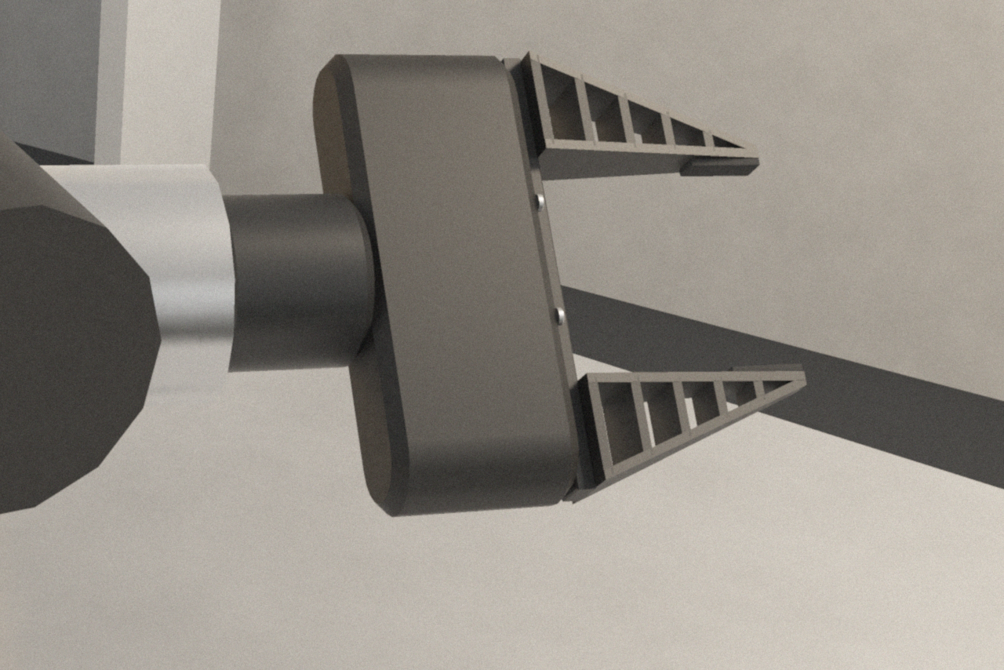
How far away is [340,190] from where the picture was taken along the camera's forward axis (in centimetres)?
61.6

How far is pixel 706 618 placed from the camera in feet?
2.880

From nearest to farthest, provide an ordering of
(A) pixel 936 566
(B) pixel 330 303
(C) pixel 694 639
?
(B) pixel 330 303
(C) pixel 694 639
(A) pixel 936 566

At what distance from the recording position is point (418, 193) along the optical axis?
60.9 centimetres

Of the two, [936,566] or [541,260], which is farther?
[936,566]

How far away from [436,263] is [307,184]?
7.417ft

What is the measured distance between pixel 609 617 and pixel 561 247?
188.8cm

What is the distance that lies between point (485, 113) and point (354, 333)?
78mm

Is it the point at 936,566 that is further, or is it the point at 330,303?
the point at 936,566

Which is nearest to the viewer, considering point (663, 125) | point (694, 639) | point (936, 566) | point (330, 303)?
point (330, 303)

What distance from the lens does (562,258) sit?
2.751m

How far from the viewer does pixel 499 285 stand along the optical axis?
1.993ft

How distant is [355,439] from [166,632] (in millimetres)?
178

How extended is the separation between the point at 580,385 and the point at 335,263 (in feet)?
0.261

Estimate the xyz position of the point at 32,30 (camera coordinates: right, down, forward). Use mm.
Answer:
(-613, -397, 2913)

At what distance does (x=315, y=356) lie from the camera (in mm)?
594

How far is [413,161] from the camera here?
61.2 cm

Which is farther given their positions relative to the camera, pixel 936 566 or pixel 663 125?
pixel 936 566

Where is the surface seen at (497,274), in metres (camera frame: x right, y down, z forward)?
(-0.001, -0.017, 0.608)

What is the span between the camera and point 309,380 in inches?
40.40

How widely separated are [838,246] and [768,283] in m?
0.100

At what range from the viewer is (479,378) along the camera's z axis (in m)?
0.596

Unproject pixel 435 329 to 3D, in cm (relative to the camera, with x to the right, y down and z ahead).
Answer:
(-1.8, -0.2, 59.6)
